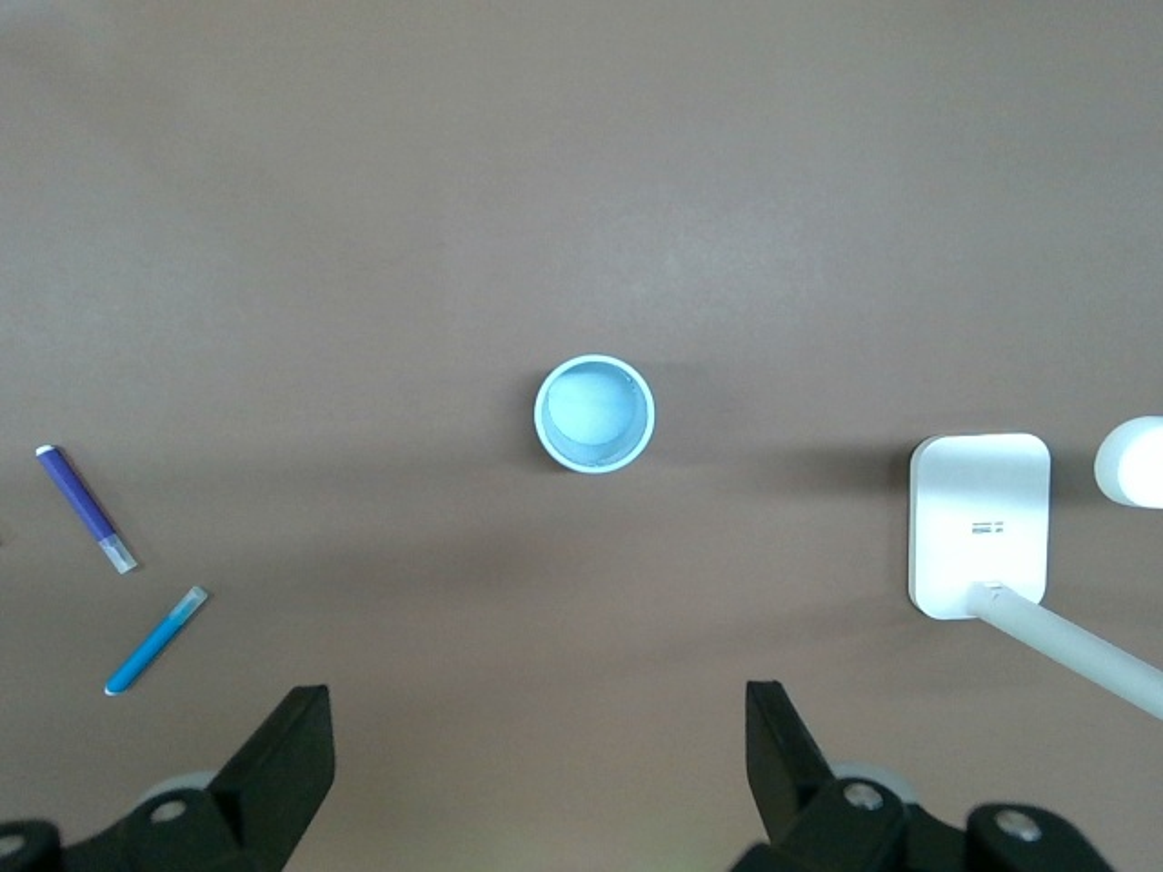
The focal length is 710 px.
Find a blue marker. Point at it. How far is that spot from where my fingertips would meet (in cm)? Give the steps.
Where the fingertips would meet: pixel (539, 694), depth ≈ 16.4 cm
Blue marker: pixel (155, 644), depth ≈ 64.1 cm
Ahead = object depth - fingertip depth = 64.1 - 16.4 = 47.7 cm
Right of the fingertips ≈ -38.5 cm
Down from the fingertips ≈ 12.9 cm
Straight-line distance = √(ahead² + right² + down²) = √(47.7² + (-38.5)² + 12.9²) = 62.6 cm
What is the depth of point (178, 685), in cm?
65.7
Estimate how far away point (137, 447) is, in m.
0.627
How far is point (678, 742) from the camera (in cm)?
66.6
